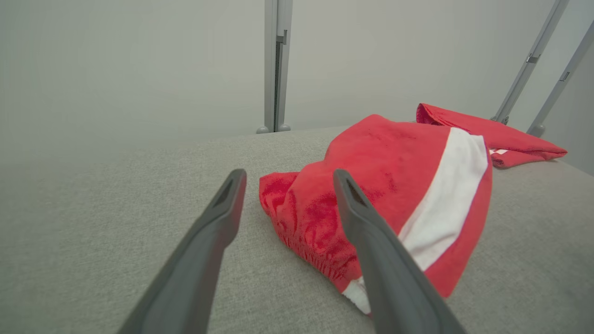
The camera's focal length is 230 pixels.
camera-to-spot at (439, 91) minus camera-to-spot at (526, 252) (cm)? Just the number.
62.7
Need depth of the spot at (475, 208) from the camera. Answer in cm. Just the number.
15.3
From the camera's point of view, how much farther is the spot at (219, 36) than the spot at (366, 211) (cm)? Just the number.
44.9
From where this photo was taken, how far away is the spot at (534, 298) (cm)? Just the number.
17.1
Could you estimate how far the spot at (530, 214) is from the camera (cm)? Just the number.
25.0
